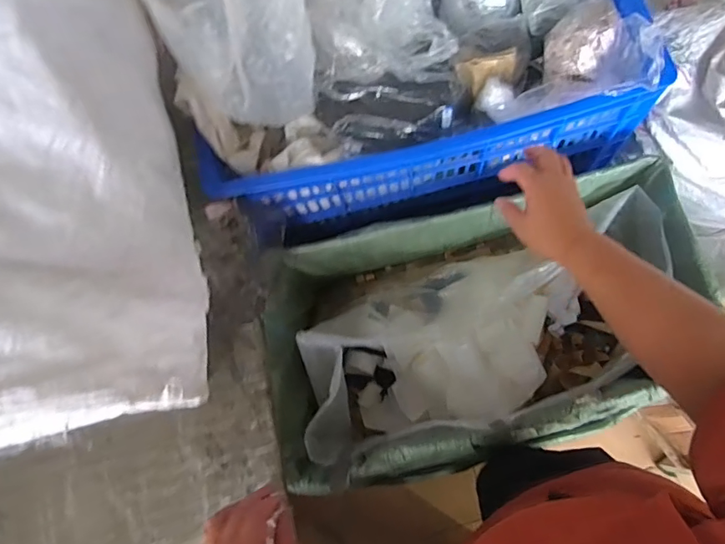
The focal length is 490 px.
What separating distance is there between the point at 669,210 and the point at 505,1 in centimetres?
40.3

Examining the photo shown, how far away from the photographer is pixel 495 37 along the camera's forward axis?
71.7 centimetres

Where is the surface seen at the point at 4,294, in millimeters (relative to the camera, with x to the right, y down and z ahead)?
(-260, 17, 405)

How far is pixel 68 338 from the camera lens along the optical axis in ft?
1.372

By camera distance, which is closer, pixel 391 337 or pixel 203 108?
pixel 203 108

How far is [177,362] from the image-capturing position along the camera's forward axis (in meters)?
0.514

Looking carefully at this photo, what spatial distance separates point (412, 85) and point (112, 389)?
0.506m

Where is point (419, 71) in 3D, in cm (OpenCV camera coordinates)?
(8.2, -27.6, 67.3)

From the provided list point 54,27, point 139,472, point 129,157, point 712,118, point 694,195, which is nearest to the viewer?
point 54,27

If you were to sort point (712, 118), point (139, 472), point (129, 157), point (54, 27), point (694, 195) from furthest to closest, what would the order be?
1. point (694, 195)
2. point (712, 118)
3. point (139, 472)
4. point (129, 157)
5. point (54, 27)

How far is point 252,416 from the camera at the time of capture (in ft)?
1.994

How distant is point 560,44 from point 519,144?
150 mm

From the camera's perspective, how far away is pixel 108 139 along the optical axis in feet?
1.627

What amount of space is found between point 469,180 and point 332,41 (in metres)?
0.297

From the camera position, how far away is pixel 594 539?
250mm

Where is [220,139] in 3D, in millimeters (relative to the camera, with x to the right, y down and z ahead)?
(-177, -170, 664)

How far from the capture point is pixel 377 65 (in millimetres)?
675

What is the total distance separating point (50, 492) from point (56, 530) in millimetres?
42

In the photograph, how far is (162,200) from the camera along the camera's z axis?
0.560m

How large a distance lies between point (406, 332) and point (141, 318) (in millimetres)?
462

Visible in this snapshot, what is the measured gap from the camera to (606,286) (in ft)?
1.439

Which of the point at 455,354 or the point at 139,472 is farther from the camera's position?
the point at 455,354

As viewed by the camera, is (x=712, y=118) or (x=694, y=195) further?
(x=694, y=195)
